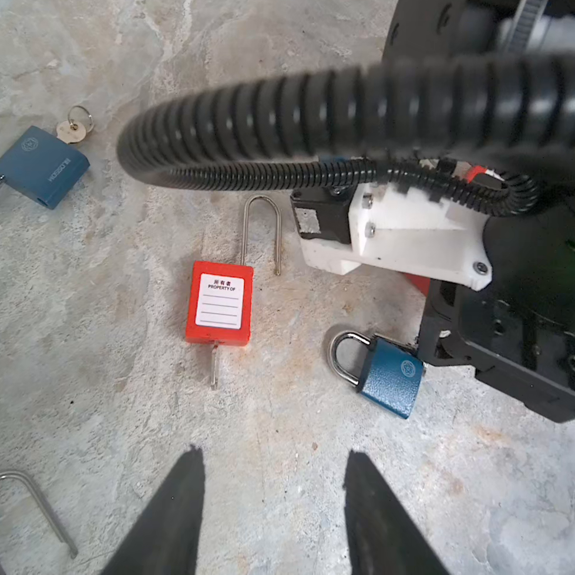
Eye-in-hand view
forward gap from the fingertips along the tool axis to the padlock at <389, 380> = 12.7 cm.
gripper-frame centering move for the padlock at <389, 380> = Right by 7.7 cm and down by 9.9 cm.
